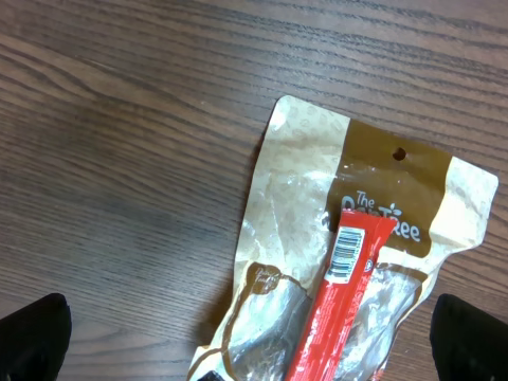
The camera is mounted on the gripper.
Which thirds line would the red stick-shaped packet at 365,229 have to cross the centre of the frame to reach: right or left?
left

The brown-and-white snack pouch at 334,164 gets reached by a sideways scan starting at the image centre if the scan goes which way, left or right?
right

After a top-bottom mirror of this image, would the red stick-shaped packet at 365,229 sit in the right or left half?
right

